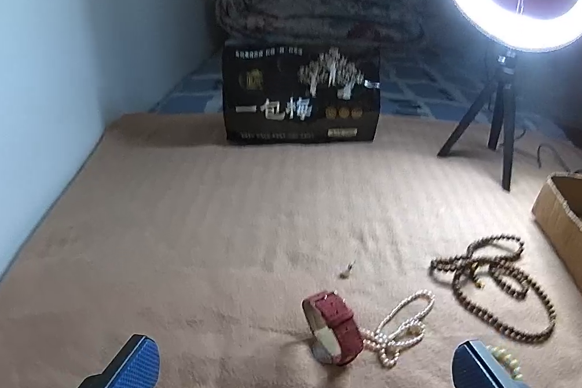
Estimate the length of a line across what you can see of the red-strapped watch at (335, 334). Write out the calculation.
Real span ≈ 5.6 cm
Endpoints: (325, 291), (342, 365)
Span in pixels = √((342 - 325)² + (365 - 291)²) = 76 px
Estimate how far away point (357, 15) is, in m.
0.983
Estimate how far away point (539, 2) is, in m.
0.323
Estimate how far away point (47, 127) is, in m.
0.392
